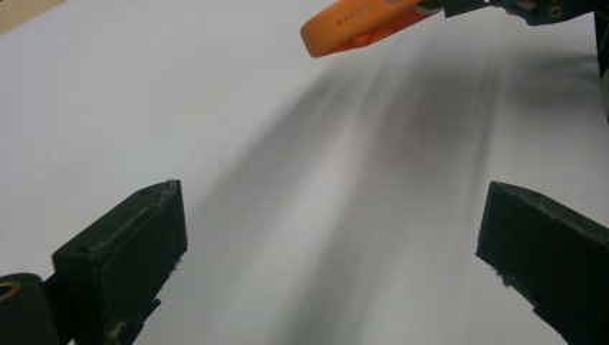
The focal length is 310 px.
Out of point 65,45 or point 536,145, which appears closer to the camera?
point 536,145

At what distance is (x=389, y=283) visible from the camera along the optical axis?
17.1cm

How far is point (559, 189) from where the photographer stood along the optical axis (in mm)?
216

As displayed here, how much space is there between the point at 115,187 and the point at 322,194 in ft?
0.42

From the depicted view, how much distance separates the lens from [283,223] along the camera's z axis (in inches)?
7.37

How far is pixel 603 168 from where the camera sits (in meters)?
0.23

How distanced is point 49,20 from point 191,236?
0.889ft

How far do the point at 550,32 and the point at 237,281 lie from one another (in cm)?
40.3

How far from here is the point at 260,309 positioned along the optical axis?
15.9 centimetres

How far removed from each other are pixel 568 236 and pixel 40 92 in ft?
1.04

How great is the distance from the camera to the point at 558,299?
0.07 meters

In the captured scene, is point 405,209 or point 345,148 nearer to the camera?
point 405,209

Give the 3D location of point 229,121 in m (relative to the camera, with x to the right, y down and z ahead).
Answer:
(-0.056, -0.038, 0.231)

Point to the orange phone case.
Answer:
(359,25)

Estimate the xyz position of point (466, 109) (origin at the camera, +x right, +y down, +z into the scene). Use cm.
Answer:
(13.3, -5.2, 25.5)

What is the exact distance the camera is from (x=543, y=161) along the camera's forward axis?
0.23 m

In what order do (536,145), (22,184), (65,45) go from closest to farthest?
(22,184) → (536,145) → (65,45)

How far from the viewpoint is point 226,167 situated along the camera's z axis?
20.7 cm
